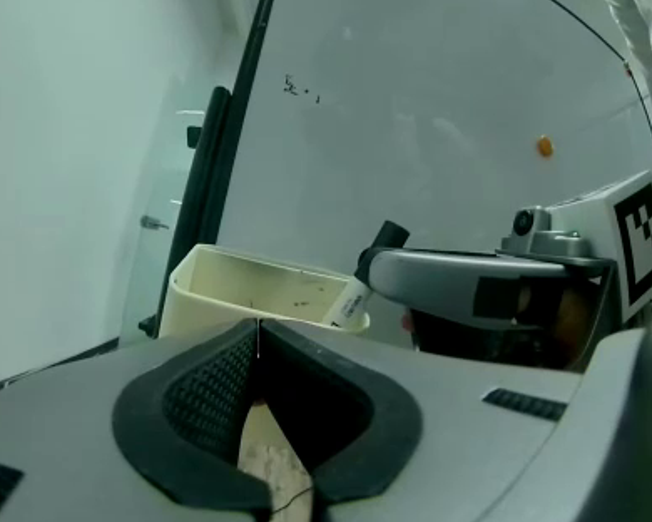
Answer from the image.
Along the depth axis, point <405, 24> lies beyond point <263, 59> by 50mm.
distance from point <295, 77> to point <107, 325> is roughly 2042mm
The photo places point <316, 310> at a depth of 199mm.
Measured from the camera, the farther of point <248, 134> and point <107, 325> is point <107, 325>.
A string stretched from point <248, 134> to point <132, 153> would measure 1701mm.
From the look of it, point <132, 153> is 1269mm from the camera.
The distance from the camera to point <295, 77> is 239mm.
